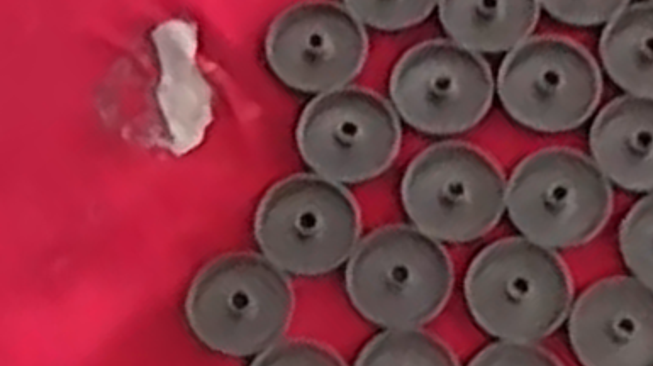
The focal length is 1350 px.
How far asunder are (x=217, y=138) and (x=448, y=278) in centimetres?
9.1

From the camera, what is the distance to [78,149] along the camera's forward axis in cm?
45.4

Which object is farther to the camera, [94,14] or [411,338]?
[94,14]

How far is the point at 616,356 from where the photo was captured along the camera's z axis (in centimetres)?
41.8

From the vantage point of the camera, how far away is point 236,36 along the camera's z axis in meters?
0.466

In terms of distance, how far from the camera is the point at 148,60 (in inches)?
18.22

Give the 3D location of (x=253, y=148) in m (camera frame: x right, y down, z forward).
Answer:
(-0.024, -0.012, 0.451)

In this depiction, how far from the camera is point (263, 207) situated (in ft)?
1.445

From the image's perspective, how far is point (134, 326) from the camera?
429 mm

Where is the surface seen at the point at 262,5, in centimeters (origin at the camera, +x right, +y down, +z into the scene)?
(-2.2, -6.1, 47.0)

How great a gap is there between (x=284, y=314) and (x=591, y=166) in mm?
112

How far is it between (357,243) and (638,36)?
0.120 m

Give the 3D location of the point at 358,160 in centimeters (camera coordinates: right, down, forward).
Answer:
(1.1, -0.7, 44.4)

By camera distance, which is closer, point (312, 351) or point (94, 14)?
point (312, 351)

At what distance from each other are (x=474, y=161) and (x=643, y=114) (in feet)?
0.192

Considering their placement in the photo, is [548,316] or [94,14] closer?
[548,316]

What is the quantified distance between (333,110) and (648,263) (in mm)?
114

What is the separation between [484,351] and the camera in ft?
1.378

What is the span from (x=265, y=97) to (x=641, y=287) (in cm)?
13.9

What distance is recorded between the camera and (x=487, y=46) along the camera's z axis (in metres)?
0.456

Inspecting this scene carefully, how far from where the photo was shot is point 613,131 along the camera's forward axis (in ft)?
1.464
